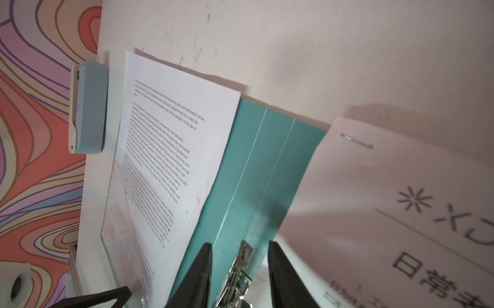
1. After rotating the photo 90 degrees counterclockwise, is the metal clip higher or lower than the grey-blue stapler?
higher
2. If a cloth is pulled across the picture starting from the right edge, which gets covered first: the grey-blue stapler or the metal clip?
the metal clip
3. Would `dist(the grey-blue stapler) < dist(the metal clip)` evaluate to true, with dist measured from the camera?
no
